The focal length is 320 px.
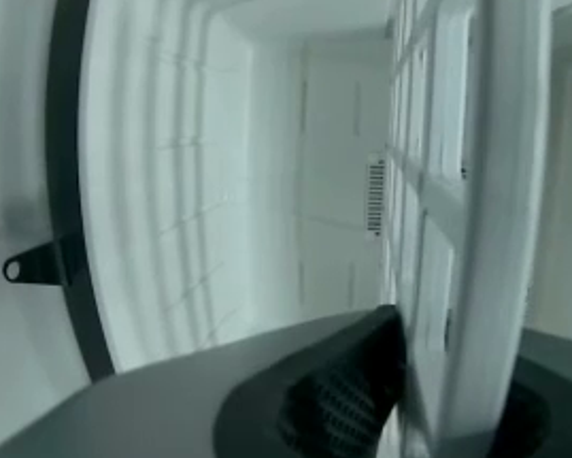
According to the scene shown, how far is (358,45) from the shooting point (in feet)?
1.008

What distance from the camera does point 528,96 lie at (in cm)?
3.4

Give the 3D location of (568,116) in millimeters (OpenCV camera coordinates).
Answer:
(311, -115, 250)

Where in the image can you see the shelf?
(462,90)

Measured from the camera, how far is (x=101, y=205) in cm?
21.4

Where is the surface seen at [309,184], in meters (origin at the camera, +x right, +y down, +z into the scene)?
(0.026, -0.051, 0.375)

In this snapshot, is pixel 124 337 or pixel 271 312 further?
pixel 271 312

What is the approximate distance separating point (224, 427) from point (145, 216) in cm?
21.9

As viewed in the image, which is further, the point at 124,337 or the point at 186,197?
the point at 186,197

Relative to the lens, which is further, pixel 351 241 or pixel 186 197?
pixel 351 241

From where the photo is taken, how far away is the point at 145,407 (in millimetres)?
71

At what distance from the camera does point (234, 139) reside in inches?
14.21

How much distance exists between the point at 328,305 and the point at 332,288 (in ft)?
0.079

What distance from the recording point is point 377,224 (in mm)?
367

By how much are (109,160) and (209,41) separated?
0.471 feet

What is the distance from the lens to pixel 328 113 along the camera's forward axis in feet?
1.129

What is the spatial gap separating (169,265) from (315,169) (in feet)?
0.598

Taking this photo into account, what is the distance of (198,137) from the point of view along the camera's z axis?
30.3 centimetres
